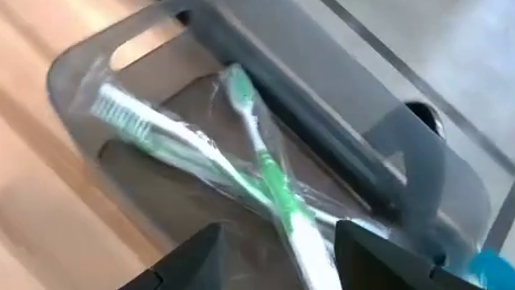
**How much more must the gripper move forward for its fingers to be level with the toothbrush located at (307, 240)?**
6 cm.

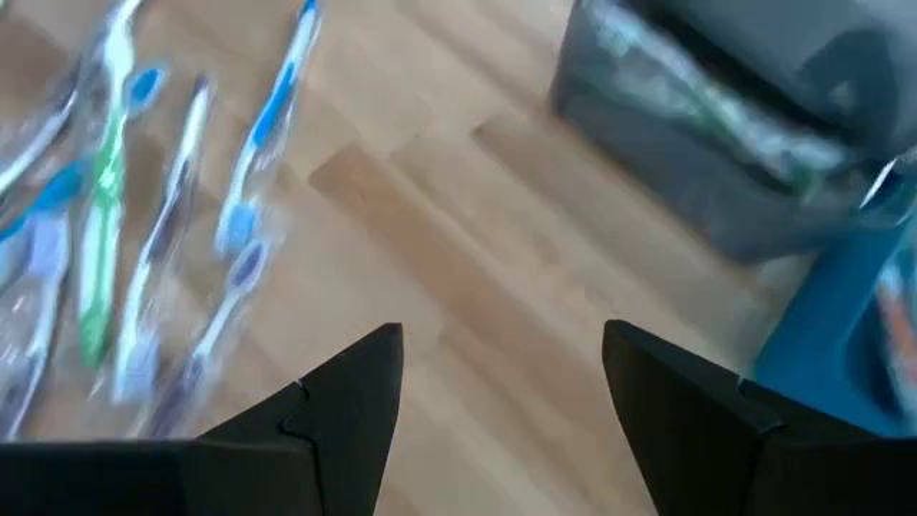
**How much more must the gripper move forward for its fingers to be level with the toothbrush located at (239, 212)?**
14 cm.

